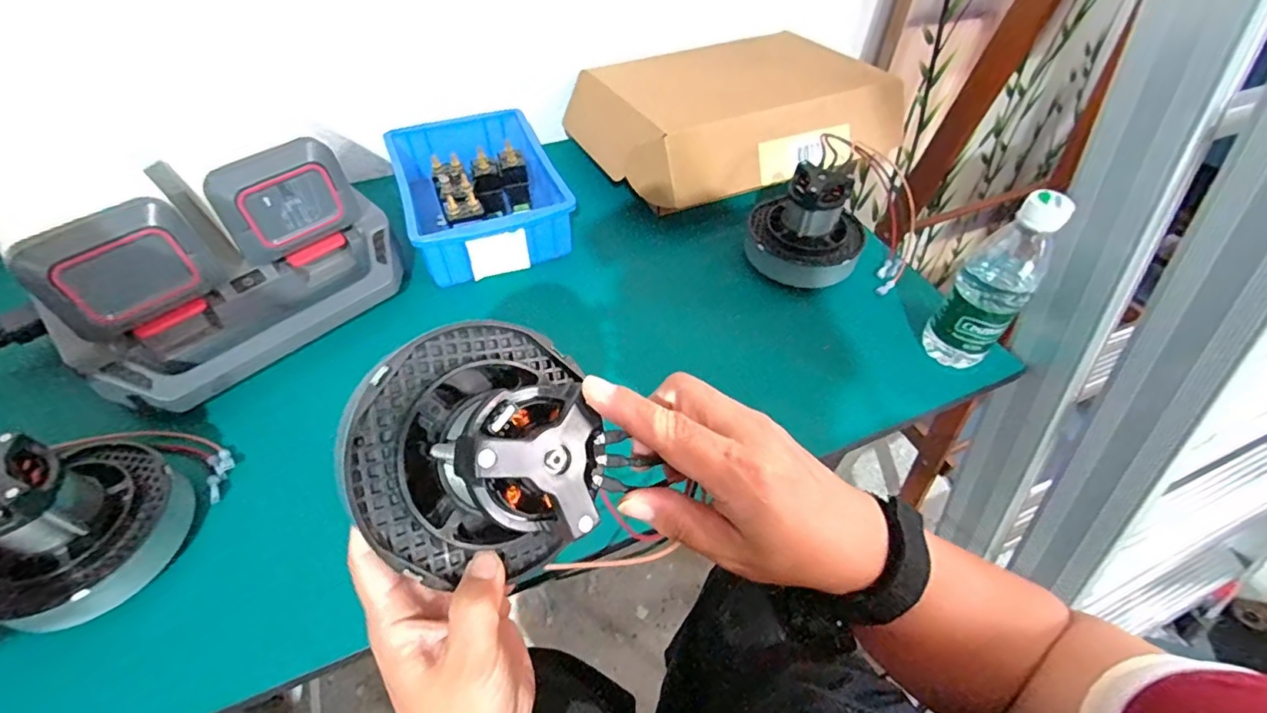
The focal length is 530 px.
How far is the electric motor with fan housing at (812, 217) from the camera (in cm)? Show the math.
Edges: (805, 160), (805, 289)
Physical size ≈ 14.1 cm
Size in pixels = 289 - 160 = 129 px
Depth = focal length · physical size / size in pixels = 530 · 14.1 / 129 = 57.9 cm
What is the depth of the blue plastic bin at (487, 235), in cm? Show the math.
Edges: (408, 236), (575, 195)
Physical size ≈ 21.0 cm
Size in pixels = √((575 - 408)² + (236 - 195)²) = 172 px
Depth = focal length · physical size / size in pixels = 530 · 21.0 / 172 = 64.7 cm
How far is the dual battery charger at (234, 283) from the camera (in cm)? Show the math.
Edges: (63, 362), (364, 194)
Physical size ≈ 31.4 cm
Size in pixels = √((364 - 63)² + (362 - 194)²) = 345 px
Depth = focal length · physical size / size in pixels = 530 · 31.4 / 345 = 48.2 cm
